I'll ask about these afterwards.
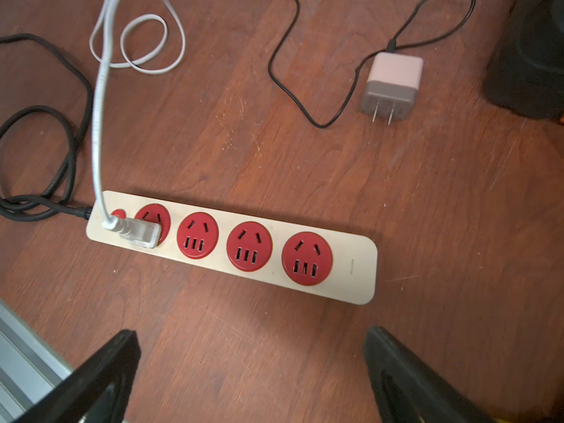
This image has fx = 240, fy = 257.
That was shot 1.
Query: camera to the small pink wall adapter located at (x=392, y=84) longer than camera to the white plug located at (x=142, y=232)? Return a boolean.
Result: true
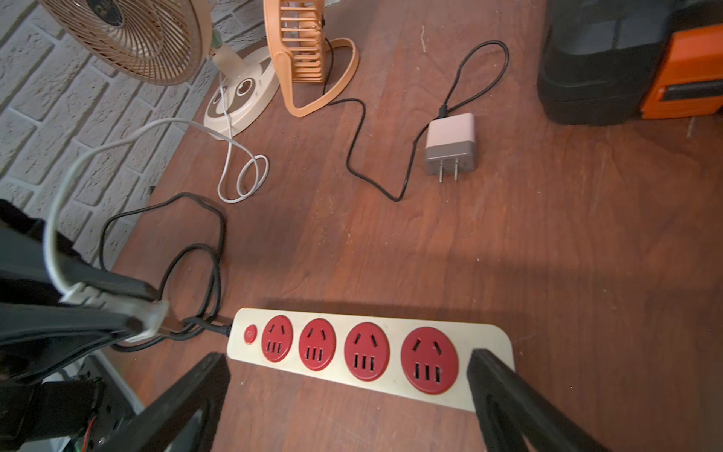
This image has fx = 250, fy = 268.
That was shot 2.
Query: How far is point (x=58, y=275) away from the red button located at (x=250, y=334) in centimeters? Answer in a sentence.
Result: Point (x=58, y=275) and the red button located at (x=250, y=334) are 14.1 cm apart.
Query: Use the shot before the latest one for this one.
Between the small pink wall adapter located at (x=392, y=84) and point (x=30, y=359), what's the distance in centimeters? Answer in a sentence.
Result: The direct distance between the small pink wall adapter located at (x=392, y=84) and point (x=30, y=359) works out to 40.3 cm.
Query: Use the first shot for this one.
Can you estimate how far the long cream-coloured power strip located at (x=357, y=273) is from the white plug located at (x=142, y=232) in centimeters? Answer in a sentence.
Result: In the real scene, the white plug located at (x=142, y=232) and the long cream-coloured power strip located at (x=357, y=273) are separated by 16.2 cm, point to point.
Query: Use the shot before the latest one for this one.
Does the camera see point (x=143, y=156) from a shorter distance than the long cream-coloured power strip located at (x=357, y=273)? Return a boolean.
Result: false
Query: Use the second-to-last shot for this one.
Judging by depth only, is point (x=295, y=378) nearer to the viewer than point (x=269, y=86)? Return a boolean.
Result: true
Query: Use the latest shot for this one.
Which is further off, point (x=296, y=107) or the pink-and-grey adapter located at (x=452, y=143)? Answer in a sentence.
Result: Looking at point (x=296, y=107) and the pink-and-grey adapter located at (x=452, y=143), the one further back is point (x=296, y=107).
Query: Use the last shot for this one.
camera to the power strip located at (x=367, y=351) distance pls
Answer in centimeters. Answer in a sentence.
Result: The camera sees the power strip located at (x=367, y=351) at a depth of 18.0 cm.
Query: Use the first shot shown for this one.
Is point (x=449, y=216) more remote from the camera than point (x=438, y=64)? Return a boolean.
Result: false
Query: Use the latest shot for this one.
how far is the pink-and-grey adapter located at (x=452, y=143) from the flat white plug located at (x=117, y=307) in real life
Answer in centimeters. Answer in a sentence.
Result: In the real scene, the flat white plug located at (x=117, y=307) and the pink-and-grey adapter located at (x=452, y=143) are separated by 25.9 cm, point to point.
